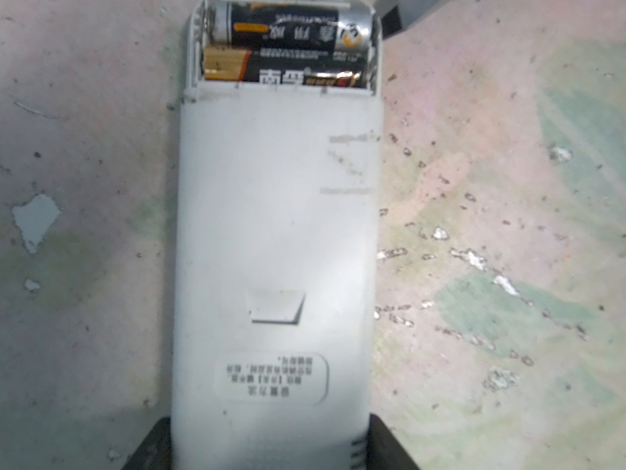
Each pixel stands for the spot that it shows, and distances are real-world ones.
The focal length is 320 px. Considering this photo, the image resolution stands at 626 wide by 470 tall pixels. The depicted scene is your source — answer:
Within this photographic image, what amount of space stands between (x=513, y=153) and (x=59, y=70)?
0.468ft

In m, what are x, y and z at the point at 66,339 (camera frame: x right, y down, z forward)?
(-0.077, 0.030, 0.087)

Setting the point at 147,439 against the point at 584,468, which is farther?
the point at 584,468

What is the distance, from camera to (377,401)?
10.1cm

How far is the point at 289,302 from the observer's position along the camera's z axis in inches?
3.18

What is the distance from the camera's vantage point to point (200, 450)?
7.6 centimetres

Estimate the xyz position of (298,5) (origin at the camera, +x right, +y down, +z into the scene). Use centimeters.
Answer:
(-0.5, -5.8, 8.8)

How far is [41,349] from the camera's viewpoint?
85mm

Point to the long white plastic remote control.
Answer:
[276, 231]

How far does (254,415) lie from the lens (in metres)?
0.078

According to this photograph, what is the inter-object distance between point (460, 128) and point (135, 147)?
10.1 cm

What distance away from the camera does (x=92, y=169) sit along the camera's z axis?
89mm

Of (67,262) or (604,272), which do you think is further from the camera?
(604,272)

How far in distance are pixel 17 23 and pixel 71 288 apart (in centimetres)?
7.9

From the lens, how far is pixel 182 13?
9.5cm

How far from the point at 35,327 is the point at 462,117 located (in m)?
0.146

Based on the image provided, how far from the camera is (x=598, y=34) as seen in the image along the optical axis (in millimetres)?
114
